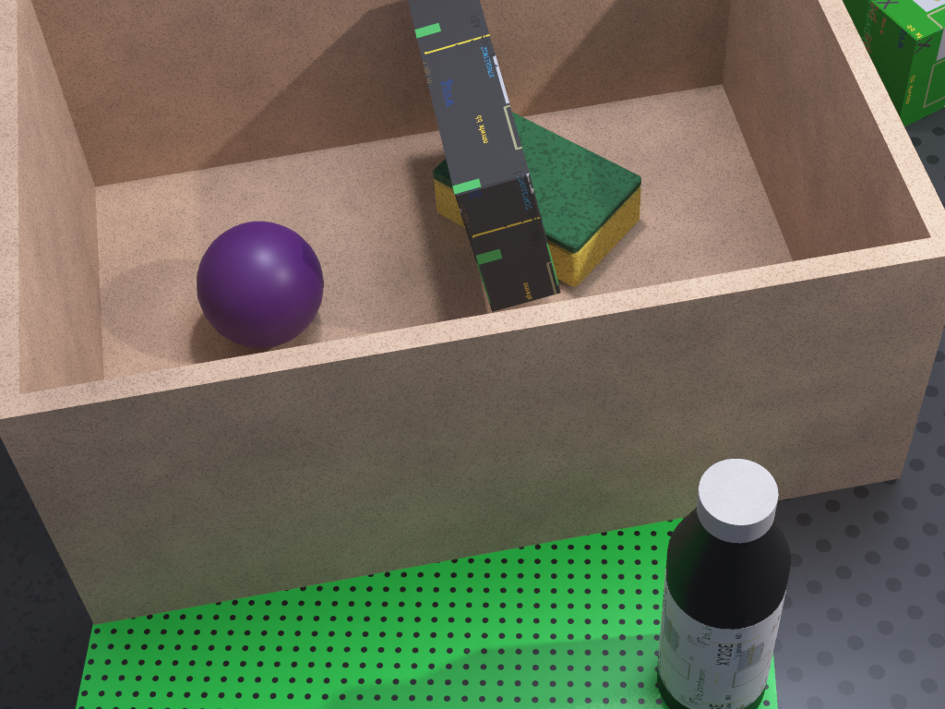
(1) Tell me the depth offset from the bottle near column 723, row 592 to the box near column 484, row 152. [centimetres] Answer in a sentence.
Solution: With the bottle near column 723, row 592 set to zero depth, the box near column 484, row 152 sits at 13.9 cm.
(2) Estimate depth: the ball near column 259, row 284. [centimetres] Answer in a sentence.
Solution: The ball near column 259, row 284 lies at roughly 81.7 cm from the camera.
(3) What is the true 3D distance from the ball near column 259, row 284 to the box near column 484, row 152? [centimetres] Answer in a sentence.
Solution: The ball near column 259, row 284 and the box near column 484, row 152 are 13.7 cm apart.
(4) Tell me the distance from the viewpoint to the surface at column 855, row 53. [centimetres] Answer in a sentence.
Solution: The estimated depth of the surface at column 855, row 53 from the camera is 74.0 cm.
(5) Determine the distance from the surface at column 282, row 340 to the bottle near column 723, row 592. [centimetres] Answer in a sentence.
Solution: The direct distance between the surface at column 282, row 340 and the bottle near column 723, row 592 works out to 30.4 cm.
